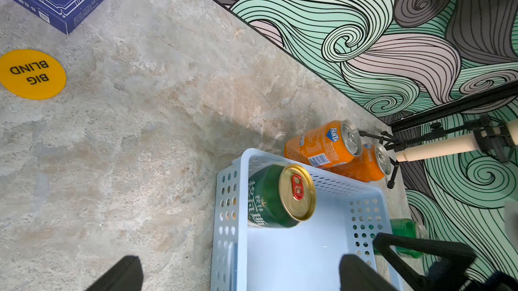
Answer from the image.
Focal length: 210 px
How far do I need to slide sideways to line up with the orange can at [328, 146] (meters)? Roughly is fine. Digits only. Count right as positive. 0.13
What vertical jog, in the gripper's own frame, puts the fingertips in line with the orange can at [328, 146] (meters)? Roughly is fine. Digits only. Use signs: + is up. -0.05
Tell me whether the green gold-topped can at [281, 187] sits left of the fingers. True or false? False.
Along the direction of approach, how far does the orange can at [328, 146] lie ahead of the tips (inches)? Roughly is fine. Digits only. 8
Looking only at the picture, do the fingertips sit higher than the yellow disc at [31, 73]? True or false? False.
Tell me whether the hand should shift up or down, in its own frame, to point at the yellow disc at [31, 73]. up
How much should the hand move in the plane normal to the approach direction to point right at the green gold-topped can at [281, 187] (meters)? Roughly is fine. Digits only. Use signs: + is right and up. [0.04, -0.03]
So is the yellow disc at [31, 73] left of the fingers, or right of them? left
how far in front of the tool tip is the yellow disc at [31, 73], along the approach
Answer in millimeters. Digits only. 150
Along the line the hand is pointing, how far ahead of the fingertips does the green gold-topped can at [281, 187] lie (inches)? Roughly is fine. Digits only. 4
